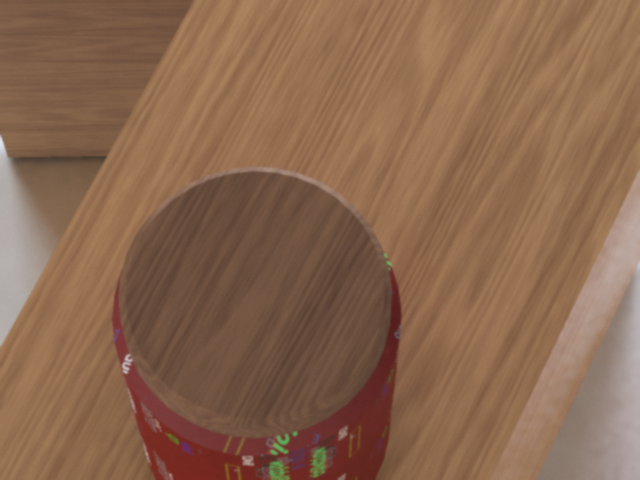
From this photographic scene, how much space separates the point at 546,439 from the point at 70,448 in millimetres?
480

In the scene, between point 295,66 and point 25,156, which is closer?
point 295,66

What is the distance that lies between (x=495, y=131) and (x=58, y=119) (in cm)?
62.4

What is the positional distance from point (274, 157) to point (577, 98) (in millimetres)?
102

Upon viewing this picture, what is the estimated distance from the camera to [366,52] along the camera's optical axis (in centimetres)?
80.2

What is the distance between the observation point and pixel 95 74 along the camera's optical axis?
1.320m

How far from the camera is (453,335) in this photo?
0.771 meters

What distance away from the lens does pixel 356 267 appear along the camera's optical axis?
0.631 meters

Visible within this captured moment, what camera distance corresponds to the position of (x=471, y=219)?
2.570ft

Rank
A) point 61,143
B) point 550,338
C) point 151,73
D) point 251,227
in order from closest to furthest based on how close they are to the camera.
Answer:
point 251,227 < point 550,338 < point 151,73 < point 61,143

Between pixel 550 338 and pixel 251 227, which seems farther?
pixel 550 338

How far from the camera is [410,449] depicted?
0.758 meters

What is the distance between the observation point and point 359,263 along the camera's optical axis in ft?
2.070

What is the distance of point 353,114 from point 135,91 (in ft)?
1.843

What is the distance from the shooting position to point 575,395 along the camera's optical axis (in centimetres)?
137.8

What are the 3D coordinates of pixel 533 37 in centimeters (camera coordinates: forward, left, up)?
(80.4, -7.1, 6.8)

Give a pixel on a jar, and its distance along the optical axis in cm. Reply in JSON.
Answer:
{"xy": [259, 332], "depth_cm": 62.5}

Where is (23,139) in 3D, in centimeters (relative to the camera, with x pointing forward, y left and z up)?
(141.0, 17.3, 5.9)
